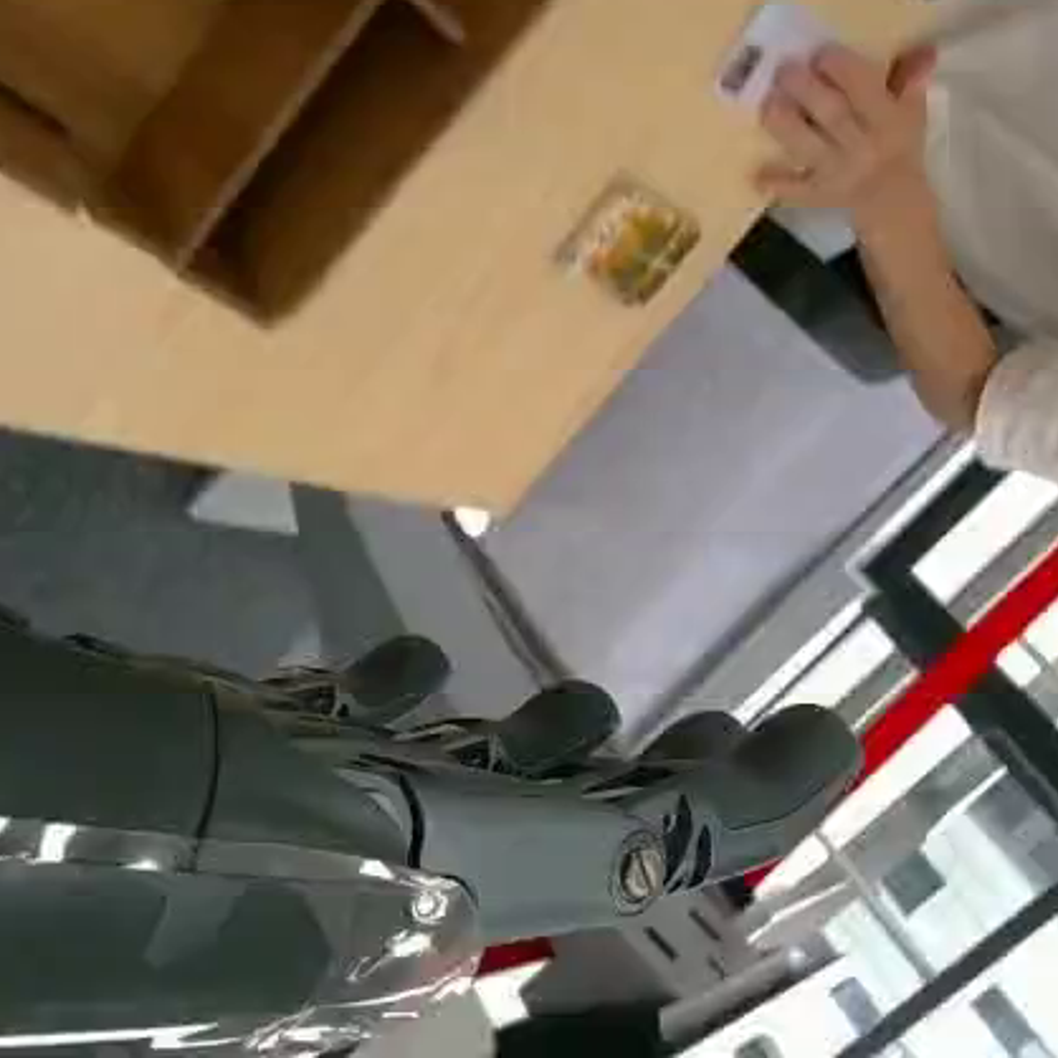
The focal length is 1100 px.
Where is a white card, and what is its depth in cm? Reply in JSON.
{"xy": [770, 44], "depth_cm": 55.8}
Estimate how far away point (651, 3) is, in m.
0.493
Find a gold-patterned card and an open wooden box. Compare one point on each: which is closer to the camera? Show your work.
Gold-patterned card: at (634, 241), depth ≈ 60.4 cm
Open wooden box: at (226, 84), depth ≈ 30.3 cm
Depths: 30.3 < 60.4
Answer: open wooden box
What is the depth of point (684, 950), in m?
1.200
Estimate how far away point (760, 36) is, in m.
0.548
